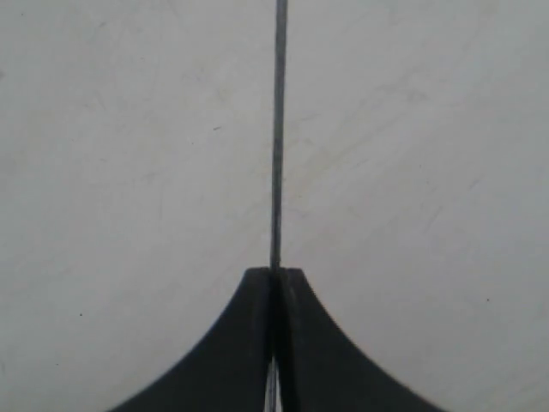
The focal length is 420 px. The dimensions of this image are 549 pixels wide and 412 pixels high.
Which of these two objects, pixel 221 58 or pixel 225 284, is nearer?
pixel 221 58

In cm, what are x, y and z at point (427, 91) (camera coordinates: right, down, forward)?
(7.1, -4.4, 19.6)

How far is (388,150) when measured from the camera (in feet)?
0.67

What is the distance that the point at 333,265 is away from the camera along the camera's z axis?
222mm

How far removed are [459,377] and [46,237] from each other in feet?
0.81

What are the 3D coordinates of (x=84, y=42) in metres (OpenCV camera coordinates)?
(-0.103, -0.079, 0.233)

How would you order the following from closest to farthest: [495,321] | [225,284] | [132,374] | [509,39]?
[509,39]
[495,321]
[225,284]
[132,374]

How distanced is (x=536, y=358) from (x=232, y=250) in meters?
0.16

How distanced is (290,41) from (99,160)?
12.7 centimetres

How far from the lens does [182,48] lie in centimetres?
22.0

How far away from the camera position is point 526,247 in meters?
0.20

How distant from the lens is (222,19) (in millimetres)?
213

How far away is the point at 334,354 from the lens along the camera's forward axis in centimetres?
7.5

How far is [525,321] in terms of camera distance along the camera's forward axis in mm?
204

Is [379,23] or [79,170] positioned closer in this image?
[379,23]

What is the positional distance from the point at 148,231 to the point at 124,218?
0.054ft

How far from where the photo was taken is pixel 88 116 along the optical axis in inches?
9.47

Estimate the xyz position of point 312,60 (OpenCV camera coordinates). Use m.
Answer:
(0.019, -0.061, 0.206)

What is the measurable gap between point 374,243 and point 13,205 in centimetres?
21.9

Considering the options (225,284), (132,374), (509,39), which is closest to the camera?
(509,39)

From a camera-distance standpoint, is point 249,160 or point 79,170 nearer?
point 249,160

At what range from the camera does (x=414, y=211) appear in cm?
20.7
